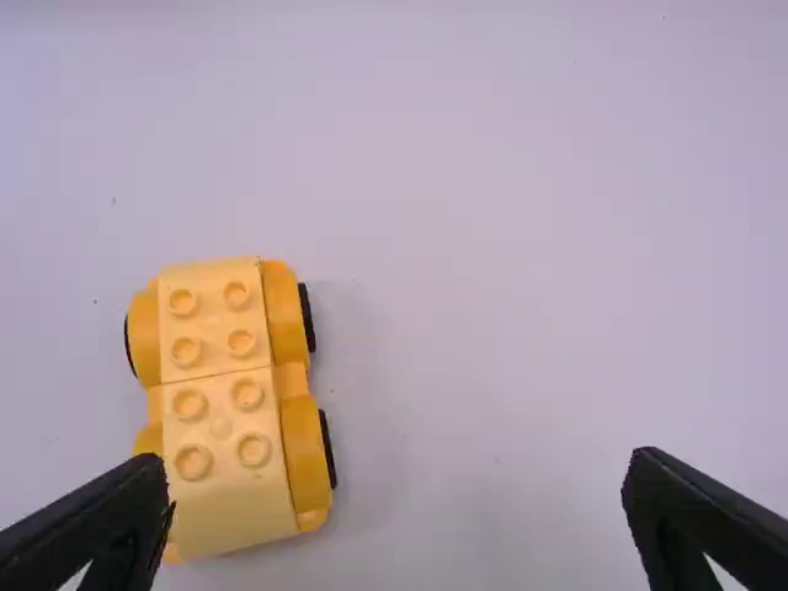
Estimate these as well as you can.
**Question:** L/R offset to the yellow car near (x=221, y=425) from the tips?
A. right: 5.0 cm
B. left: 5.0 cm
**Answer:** B

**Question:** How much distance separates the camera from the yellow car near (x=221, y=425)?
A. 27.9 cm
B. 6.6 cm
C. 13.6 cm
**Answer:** C

